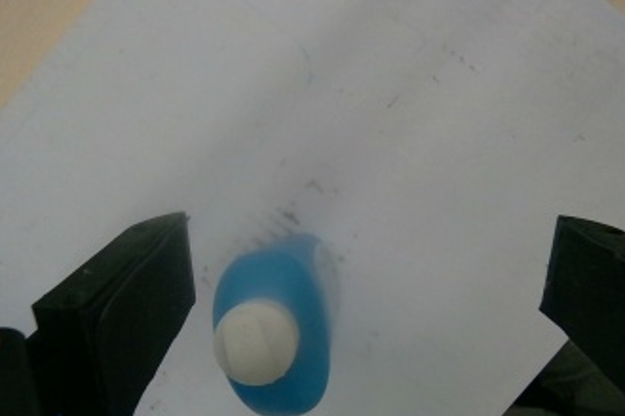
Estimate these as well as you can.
- Please report the distance between the lens and the white cap. (Unit: cm)
= 15.6
- How wide is the white cap, for grasping purposes? (Unit: cm)
= 3.1
